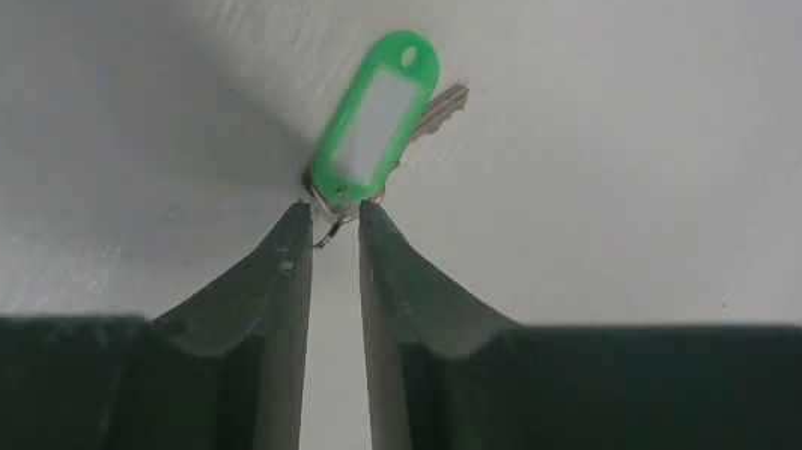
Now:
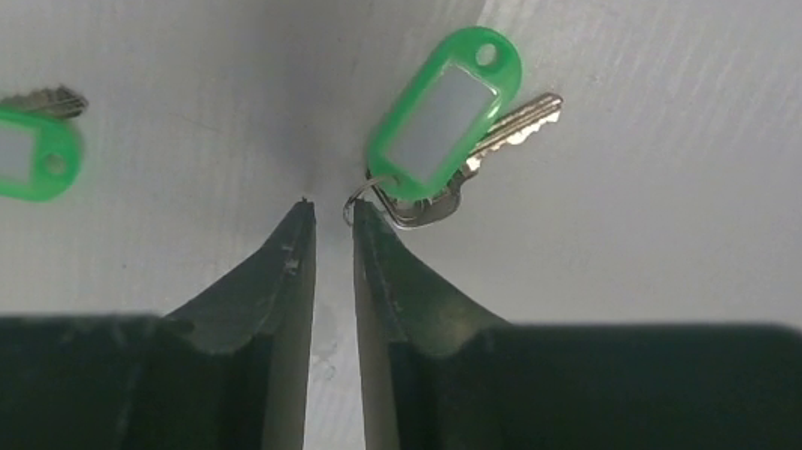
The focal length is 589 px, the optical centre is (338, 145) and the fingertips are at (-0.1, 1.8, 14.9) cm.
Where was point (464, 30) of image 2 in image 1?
[390, 35]
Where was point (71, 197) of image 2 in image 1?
out of view
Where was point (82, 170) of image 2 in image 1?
out of view
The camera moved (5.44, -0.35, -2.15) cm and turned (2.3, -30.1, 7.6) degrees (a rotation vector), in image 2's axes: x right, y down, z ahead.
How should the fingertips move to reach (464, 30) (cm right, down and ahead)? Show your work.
Same point in image 1: (390, 35)
Lens distortion: small
With the camera's turn undone = (390, 35) rotated by (-2.3, 30.1, -7.6) degrees = (731, 9)
Disparity in x = 731 − 464 = 267 px
Pixels from centre = 731 − 338 = 393 px
Depth = (focal length × move right − pixels from centre × move ahead) ÷ disparity = (589 × 5.44 − 393 × (-2.15)) ÷ 267 = (3204.16 − (-844.95)) ÷ 267 = 4049.11 ÷ 267 = 15.2 cm
Right of the camera = (x − centre x) × depth ÷ focal length = (464 − 338) × 15.2 ÷ 589 = 3.3 cm
Down from the camera = (y − centre y) × depth ÷ focal length = (30 − 145) × 15.2 ÷ 589 = -3.0 cm
From the fingertips = (right, down, depth) − fingertips = (3.3, -3.0, 15.2) − (-0.1, 1.8, 14.9) = (3.4, -4.8, 0.3) cm
Between the fingers? no
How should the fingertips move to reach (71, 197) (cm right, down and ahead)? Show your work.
Same point in image 1: out of view, so can't triangulate
Depth ≈ 15.9 cm
Right of the camera = (x − centre x) × depth ÷ focal length = (71 − 338) × 15.9 ÷ 589 = -7.2 cm
Down from the camera = (y − centre y) × depth ÷ focal length = (197 − 145) × 15.9 ÷ 589 = 1.4 cm
From the fingertips = (right, down, depth) − fingertips = (-7.2, 1.4, 15.9) − (-0.1, 1.8, 14.9) = (-7.1, -0.4, 1.0) cm
Between the fingers? no
